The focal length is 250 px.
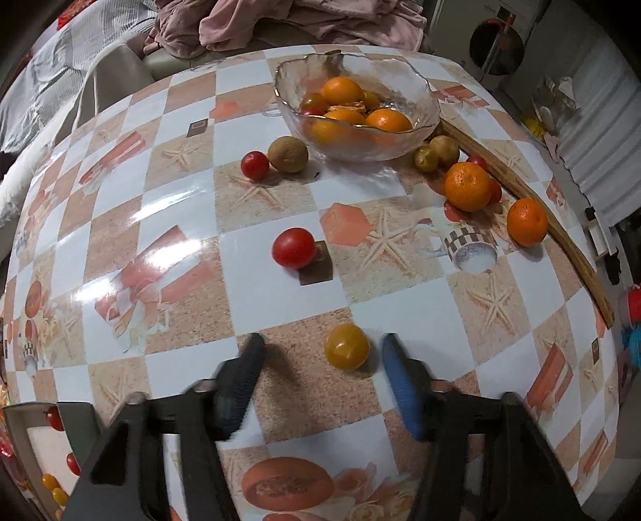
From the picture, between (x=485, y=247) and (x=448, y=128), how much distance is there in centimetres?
12.1

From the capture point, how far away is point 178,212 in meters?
0.150

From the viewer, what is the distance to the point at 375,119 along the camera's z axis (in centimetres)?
14.8

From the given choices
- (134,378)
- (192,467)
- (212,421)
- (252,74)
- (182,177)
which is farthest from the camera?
(252,74)

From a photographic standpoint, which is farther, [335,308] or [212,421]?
[335,308]

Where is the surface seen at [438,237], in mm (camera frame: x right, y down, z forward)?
(79, -25, 154)

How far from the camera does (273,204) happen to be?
6.09 inches

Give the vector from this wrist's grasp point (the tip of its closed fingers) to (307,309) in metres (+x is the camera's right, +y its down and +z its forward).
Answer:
(-0.008, -0.015, 0.004)

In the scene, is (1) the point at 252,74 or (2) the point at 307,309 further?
(1) the point at 252,74

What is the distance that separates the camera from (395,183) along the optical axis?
166 mm

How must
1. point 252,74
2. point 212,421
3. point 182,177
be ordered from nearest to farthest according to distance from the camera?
point 212,421
point 182,177
point 252,74

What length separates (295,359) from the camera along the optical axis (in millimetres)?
125

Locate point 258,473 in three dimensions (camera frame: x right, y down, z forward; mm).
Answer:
(-36, 112, 102)

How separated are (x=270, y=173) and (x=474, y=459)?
0.244 meters

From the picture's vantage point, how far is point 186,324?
127 millimetres

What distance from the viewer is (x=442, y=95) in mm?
220

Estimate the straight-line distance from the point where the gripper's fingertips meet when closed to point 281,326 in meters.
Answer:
0.023

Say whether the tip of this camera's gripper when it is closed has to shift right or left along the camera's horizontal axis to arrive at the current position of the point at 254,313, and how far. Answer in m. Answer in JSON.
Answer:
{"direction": "left", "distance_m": 0.038}

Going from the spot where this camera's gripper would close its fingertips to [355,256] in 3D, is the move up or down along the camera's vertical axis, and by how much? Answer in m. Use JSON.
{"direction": "up", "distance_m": 0.045}

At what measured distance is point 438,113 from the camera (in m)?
0.138

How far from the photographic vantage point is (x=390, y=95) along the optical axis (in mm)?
183

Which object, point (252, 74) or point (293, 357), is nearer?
point (293, 357)

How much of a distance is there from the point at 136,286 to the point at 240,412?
0.386 ft

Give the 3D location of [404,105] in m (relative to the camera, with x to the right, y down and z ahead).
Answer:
(0.073, -0.150, 0.174)

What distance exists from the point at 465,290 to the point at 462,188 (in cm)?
6.9

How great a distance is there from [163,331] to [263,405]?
0.244ft

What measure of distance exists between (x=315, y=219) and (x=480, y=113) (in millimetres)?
272
